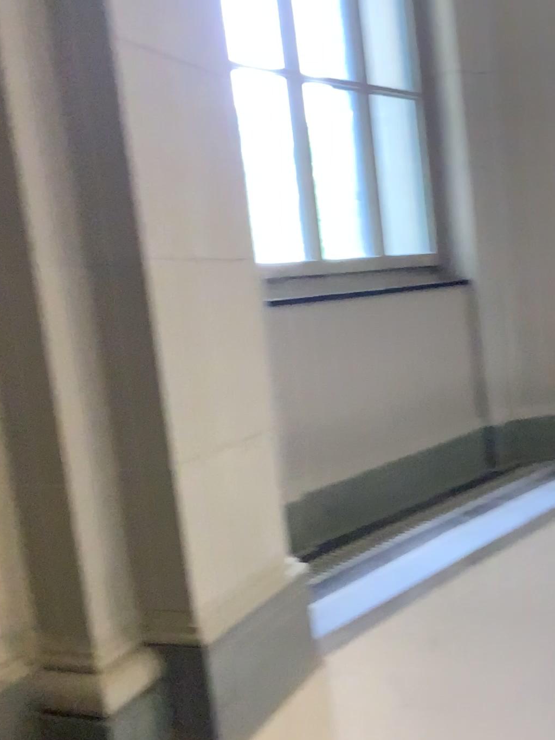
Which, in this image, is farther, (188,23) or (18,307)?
(188,23)

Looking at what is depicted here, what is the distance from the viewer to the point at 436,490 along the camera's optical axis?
14.6ft

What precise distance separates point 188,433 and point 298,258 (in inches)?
78.5

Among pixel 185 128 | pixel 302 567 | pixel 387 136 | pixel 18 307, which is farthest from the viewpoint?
pixel 387 136

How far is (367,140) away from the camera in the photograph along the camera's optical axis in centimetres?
458

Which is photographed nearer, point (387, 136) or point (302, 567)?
point (302, 567)

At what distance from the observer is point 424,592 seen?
3.24 meters

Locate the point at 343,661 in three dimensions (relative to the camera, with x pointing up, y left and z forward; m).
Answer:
(-0.97, -0.22, 2.84)

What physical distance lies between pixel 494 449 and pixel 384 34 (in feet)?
7.62

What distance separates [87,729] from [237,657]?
0.44 metres

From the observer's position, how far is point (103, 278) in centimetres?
215

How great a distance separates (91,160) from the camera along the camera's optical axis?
212 cm

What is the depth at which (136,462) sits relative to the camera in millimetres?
2171

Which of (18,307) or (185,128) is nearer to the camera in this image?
(18,307)

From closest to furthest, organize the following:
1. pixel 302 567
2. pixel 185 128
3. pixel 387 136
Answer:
pixel 185 128 → pixel 302 567 → pixel 387 136

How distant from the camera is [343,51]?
14.6ft

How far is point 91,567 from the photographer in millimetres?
2093

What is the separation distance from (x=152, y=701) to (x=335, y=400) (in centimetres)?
215

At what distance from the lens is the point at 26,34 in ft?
6.87

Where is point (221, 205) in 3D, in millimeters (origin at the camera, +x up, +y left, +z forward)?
(461, 158, 2475)

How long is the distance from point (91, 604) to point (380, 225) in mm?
3017

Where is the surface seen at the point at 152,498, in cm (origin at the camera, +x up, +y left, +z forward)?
(-32, 31, 216)

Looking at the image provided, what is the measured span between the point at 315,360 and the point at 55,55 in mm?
2111
